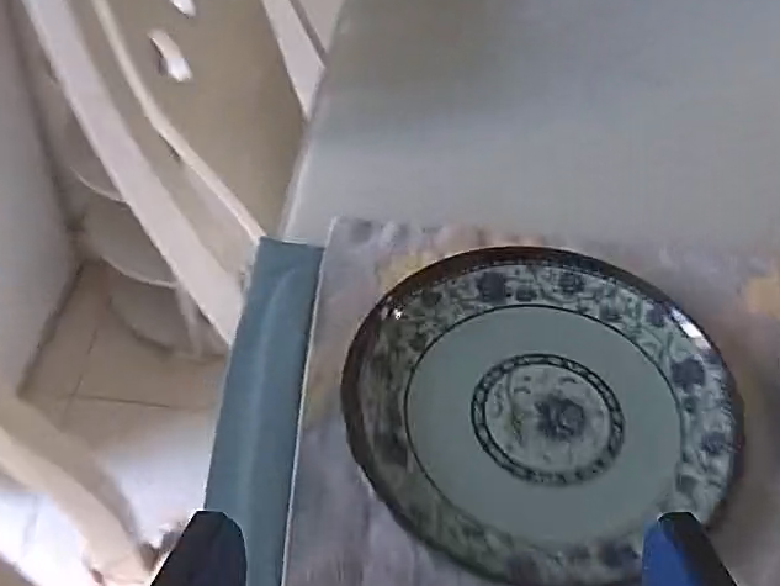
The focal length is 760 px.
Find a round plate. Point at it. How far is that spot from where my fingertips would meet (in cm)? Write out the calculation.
Where the fingertips would meet: at (435, 526), depth ≈ 13.1 cm
Round plate: at (530, 404), depth ≈ 32.8 cm
Forward = object depth − fingertip depth = 32.8 − 13.1 = 19.7 cm
Right of the fingertips ≈ 4.1 cm
Down from the fingertips ≈ -0.2 cm
Straight-line distance = √(forward² + right² + down²) = √(19.7² + 4.1² + (-0.2)²) = 20.1 cm
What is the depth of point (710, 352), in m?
0.34
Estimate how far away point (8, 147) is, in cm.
103.1
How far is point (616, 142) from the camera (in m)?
0.48
